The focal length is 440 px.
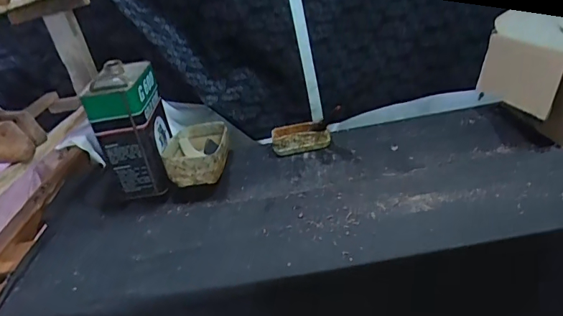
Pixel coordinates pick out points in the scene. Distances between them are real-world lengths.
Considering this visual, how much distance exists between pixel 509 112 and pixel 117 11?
36.39 inches

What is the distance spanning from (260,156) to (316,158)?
137 millimetres

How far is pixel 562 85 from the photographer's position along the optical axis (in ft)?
2.35

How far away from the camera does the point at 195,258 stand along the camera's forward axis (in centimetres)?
70.6

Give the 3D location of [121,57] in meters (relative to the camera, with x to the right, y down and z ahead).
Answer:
(-0.391, -0.247, 1.084)

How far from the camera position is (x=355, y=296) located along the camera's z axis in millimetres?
685

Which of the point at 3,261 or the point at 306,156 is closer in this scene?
the point at 3,261

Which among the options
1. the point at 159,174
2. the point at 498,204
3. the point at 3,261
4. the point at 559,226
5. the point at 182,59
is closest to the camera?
the point at 559,226

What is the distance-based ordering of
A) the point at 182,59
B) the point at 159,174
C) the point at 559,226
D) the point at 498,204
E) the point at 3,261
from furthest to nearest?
the point at 182,59 > the point at 159,174 > the point at 3,261 > the point at 498,204 > the point at 559,226

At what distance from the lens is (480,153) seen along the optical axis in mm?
883

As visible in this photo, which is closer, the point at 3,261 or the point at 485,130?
the point at 3,261

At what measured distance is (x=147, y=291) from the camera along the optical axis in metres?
0.68

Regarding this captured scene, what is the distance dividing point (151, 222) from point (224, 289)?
259mm

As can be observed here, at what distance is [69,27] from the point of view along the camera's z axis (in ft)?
3.53

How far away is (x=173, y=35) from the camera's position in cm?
114.1

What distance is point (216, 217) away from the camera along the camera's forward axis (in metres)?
0.82

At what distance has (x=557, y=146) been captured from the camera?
0.78 meters

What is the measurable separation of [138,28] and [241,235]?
0.62m

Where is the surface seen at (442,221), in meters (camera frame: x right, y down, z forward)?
(0.248, 0.098, 0.680)

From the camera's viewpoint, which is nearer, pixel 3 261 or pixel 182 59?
pixel 3 261

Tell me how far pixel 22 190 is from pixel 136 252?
688 millimetres

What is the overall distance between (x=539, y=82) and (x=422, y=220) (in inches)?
22.48

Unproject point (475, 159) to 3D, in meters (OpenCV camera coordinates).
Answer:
(0.379, 0.004, 0.864)
